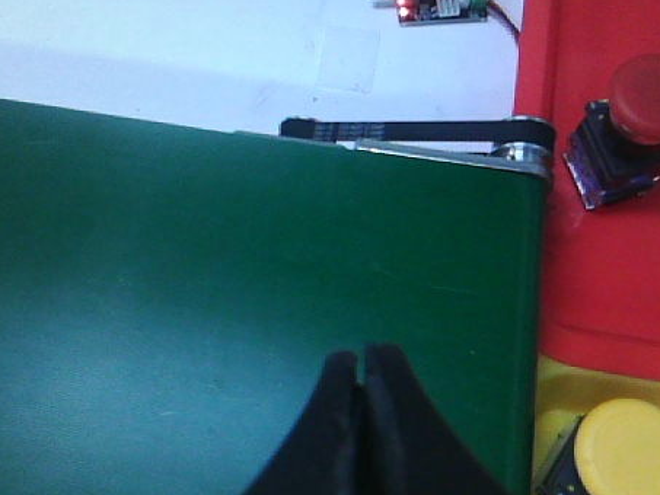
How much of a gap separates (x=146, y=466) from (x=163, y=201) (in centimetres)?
9.6

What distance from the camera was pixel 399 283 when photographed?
0.863 feet

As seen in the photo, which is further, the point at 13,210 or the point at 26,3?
the point at 26,3

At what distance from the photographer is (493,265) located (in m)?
0.26

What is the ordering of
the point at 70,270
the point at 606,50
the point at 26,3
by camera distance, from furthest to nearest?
the point at 26,3 > the point at 606,50 > the point at 70,270

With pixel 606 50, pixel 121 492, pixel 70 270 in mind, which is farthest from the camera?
pixel 606 50

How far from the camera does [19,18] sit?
401 millimetres

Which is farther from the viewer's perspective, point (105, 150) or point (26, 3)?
point (26, 3)

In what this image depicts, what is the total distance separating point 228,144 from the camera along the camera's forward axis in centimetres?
28.4

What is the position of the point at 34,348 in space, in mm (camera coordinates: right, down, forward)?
(-103, 35, 259)

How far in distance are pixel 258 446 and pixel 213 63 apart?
221 mm

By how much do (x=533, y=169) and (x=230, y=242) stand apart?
0.12m

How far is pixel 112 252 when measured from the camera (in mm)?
271

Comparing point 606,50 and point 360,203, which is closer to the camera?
point 360,203

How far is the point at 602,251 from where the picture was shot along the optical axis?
332mm

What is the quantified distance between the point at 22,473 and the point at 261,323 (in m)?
0.09

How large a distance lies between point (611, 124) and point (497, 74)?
0.323ft

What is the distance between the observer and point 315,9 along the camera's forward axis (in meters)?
0.40

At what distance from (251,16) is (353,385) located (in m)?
0.34

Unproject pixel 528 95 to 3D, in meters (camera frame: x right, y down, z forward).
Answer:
(0.093, -0.071, 0.331)

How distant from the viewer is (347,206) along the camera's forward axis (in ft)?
0.90

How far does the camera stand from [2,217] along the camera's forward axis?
0.28 metres

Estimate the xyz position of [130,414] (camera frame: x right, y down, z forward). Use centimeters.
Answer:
(-6.7, 5.6, 25.0)
